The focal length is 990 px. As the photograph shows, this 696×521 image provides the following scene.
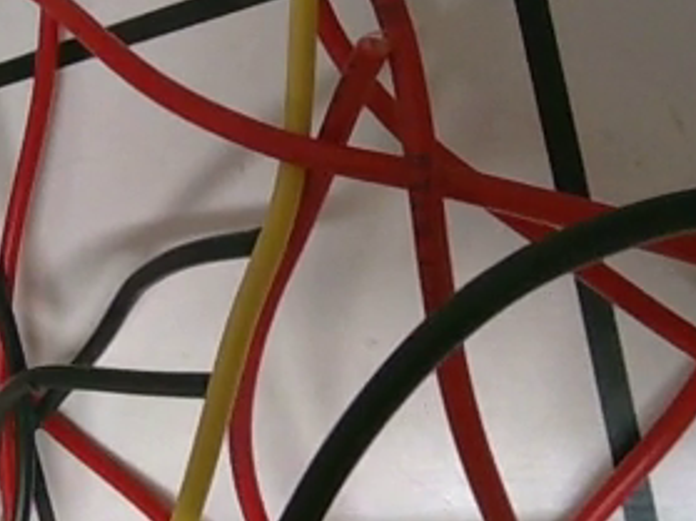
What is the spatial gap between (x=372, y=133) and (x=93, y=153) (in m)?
0.047

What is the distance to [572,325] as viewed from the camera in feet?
0.436

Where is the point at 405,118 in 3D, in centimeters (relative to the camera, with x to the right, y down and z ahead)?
(0.7, -1.8, 12.9)

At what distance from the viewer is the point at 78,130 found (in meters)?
0.154

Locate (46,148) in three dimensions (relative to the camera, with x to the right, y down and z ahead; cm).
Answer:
(-5.0, -1.9, 15.7)

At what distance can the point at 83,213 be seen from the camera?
0.514ft

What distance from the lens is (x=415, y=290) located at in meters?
0.139

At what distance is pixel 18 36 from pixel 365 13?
6.0 cm

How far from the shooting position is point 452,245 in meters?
0.136

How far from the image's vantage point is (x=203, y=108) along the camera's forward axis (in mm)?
137

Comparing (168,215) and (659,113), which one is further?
(168,215)

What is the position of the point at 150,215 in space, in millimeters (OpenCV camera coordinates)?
(-31, -7, 152)

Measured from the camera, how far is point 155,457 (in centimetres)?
16.1

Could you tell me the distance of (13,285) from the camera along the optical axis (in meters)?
0.165

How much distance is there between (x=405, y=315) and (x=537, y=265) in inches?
2.01

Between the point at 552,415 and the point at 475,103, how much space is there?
0.138ft

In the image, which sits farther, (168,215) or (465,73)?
(168,215)

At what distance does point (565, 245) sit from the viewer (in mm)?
92
